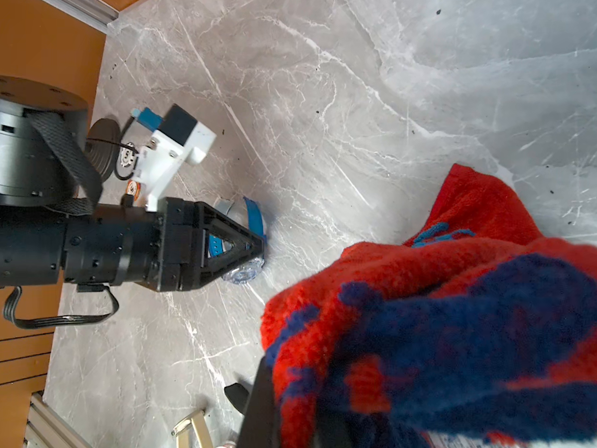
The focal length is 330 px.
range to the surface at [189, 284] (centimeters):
26.9
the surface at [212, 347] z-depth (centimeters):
39.8
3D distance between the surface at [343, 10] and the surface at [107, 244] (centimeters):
30.8
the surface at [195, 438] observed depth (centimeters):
40.1
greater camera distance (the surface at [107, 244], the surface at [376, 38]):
surface at [376, 38]
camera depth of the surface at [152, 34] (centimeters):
56.3
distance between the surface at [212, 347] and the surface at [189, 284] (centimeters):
15.7
